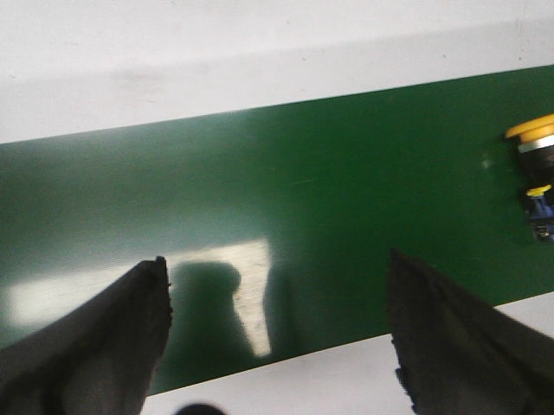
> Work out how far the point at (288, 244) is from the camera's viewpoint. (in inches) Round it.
I'd estimate 10 in.
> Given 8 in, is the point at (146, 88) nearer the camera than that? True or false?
false
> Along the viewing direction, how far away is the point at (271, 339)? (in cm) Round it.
24 cm, roughly.
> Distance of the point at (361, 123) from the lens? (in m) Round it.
Looks like 0.28 m.
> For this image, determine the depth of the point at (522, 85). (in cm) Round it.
That's 29 cm.
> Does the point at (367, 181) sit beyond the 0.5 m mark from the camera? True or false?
false
